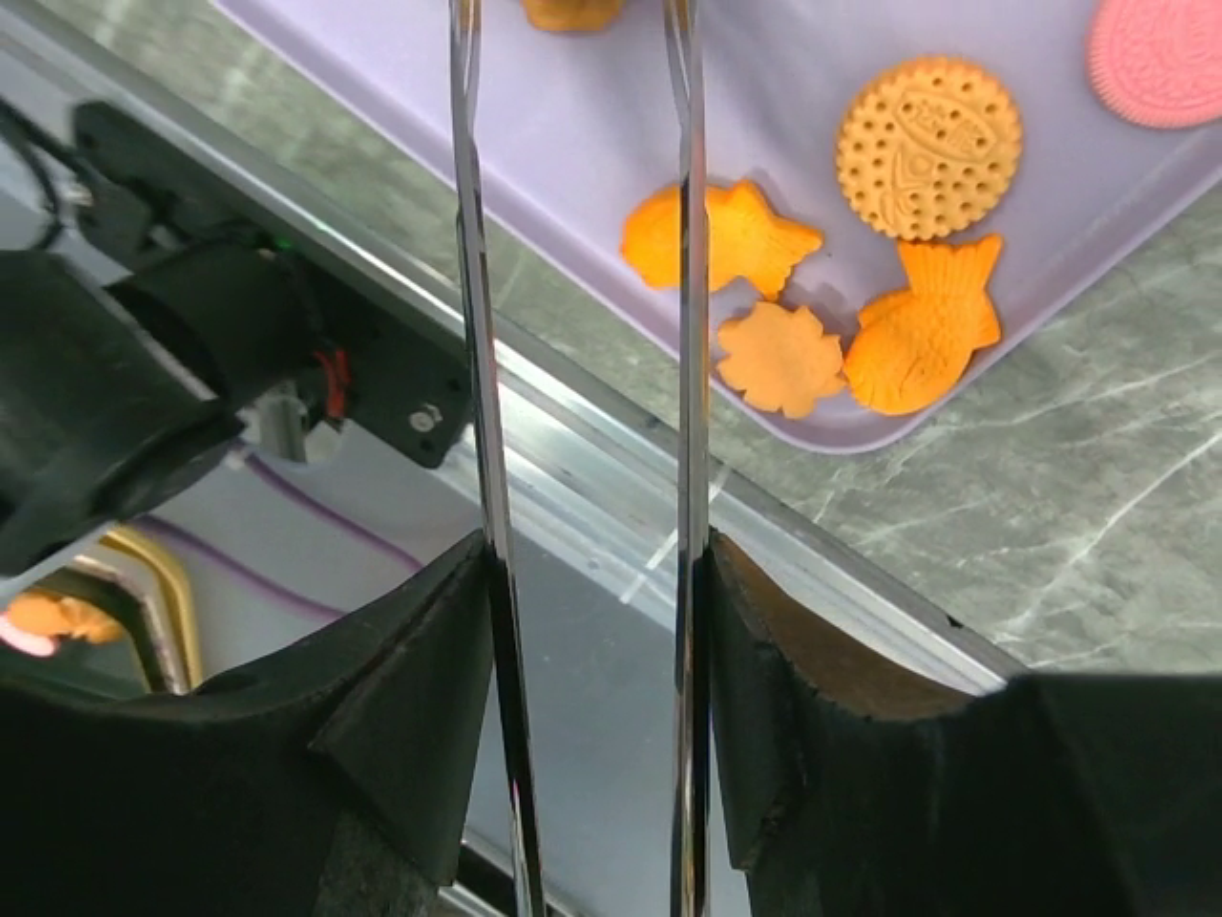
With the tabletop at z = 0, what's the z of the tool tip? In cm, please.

Roughly 14 cm.

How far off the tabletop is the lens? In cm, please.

Roughly 25 cm.

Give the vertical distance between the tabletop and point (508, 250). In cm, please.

Roughly 0 cm.

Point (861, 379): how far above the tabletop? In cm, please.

Roughly 2 cm.

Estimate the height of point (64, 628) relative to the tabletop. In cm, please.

Roughly 4 cm.

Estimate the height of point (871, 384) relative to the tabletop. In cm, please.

Roughly 2 cm.

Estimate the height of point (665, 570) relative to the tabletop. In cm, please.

Roughly 0 cm.

